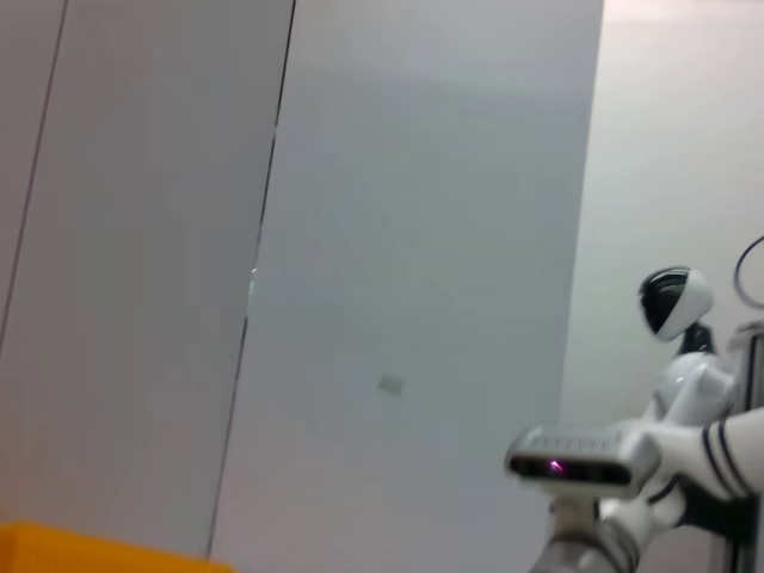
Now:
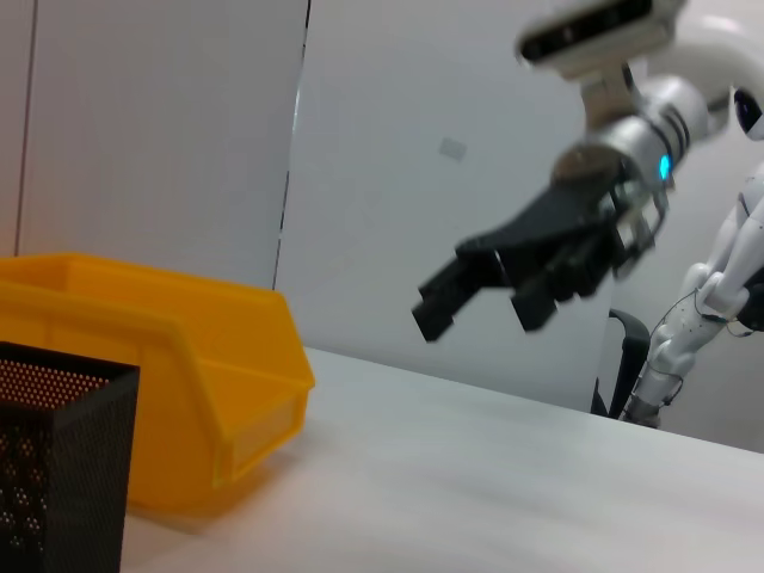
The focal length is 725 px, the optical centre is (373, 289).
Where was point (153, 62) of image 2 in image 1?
[112, 329]
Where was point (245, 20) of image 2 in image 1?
[198, 277]
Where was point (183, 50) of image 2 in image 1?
[140, 313]
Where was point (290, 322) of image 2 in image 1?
out of view
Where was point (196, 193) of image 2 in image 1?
[142, 442]
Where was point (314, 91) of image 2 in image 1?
[259, 329]
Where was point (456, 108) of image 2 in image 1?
[392, 348]
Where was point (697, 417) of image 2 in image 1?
out of view
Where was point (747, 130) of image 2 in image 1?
[654, 333]
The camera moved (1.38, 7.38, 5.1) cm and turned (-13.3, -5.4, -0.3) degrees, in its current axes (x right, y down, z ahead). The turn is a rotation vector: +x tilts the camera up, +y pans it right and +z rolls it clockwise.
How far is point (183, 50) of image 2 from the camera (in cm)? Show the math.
Same point in image 1: (140, 313)
Lens distortion: small
Corrected for the turn = (140, 313) rotated by (13.3, 5.4, 0.3) degrees = (210, 143)
Disparity in y = 143 − 50 = 93 px
Pixels from centre = 143 − 289 = -146 px
Depth = (focal length × move down − pixels from centre × move ahead) ÷ disparity = (725 × 7.38 − (-146) × 5.1) ÷ 93 = (5350.5 − (-744.6)) ÷ 93 = 6095.1 ÷ 93 = 65.5 cm
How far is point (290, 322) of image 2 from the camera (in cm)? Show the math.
Same point in image 1: out of view, so can't triangulate
Depth by eye ≈ 53.3 cm
